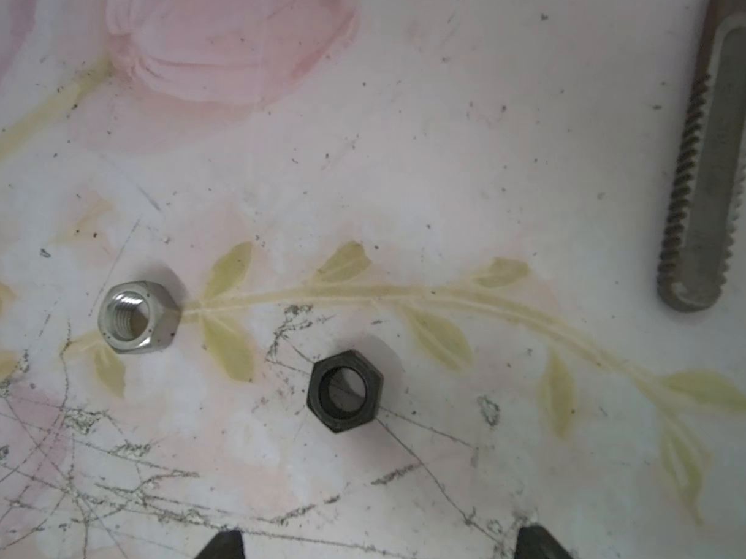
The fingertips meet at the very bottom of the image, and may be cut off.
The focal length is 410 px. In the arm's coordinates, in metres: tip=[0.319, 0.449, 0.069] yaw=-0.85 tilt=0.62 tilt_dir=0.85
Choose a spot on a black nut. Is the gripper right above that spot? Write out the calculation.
Black nut: pixel (338, 417)
Going straight down, the gripper lands at: (390, 499)
Offset right in the image ≈ -0.016 m
Offset up in the image ≈ 0.026 m
Image right, in the arm's axes = (cos(yaw), sin(yaw)) = (cos(-0.85), sin(-0.85)) = (0.660, -0.751)
Image up, in the arm's axes = (-sin(yaw), cos(yaw)) = (0.751, 0.660)
Move = offset right × image right + offset up × image up = -0.016 × (0.660, -0.751) + 0.026 × (0.751, 0.660) = (0.009, 0.029) m
New position = tip + move = (0.319, 0.449) + (0.009, 0.029) = (0.328, 0.478) m
Length of the move = √(0.009² + 0.029²) = 0.030 m
Lined up (within 0.02 m)? 0.030 ≥ 0.02, so no
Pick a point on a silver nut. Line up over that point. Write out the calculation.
Silver nut: pixel (138, 310)
Going straight down, the gripper lands at: (390, 499)
Offset right in the image ≈ -0.095 m
Offset up in the image ≈ 0.061 m
Image right, in the arm's axes = (cos(yaw), sin(yaw)) = (cos(-0.85), sin(-0.85)) = (0.660, -0.751)
Image up, in the arm's axes = (-sin(yaw), cos(yaw)) = (0.751, 0.660)
Move = offset right × image right + offset up × image up = -0.095 × (0.660, -0.751) + 0.061 × (0.751, 0.660) = (-0.017, 0.112) m
New position = tip + move = (0.319, 0.449) + (-0.017, 0.112) = (0.302, 0.561) m
Length of the move = √((-0.017)² + 0.112²) = 0.113 m
Already lined up (within 0.02 m)? 0.113 ≥ 0.02, so no
